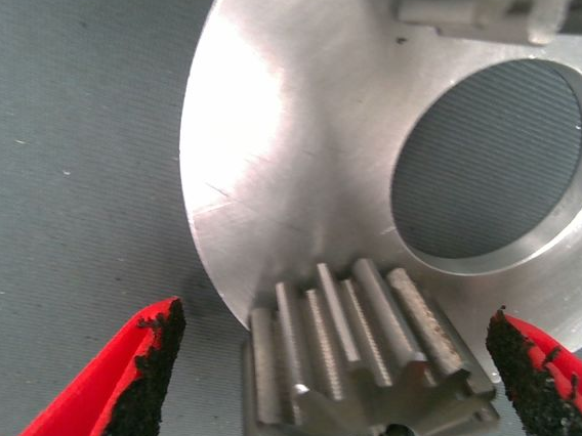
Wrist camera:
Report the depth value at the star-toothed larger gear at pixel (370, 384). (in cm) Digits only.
7.1

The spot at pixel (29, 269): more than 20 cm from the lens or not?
No

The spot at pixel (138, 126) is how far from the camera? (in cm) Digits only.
8.2

